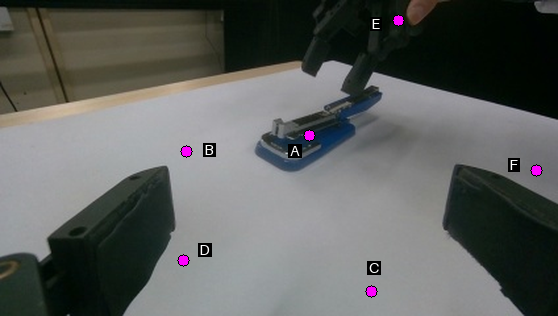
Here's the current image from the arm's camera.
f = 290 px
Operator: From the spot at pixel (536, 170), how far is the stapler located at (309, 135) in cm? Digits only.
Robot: 27.5
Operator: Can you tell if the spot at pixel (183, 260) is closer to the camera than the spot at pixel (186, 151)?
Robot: Yes.
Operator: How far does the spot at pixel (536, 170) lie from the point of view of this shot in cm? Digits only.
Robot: 33.3
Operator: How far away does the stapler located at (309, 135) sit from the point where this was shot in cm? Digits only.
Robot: 30.3
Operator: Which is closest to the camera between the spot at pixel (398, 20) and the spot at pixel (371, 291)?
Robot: spot at pixel (371, 291)
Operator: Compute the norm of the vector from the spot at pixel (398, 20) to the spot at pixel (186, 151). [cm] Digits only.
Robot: 24.2
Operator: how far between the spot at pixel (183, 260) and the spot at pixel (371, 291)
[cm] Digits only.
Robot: 11.9
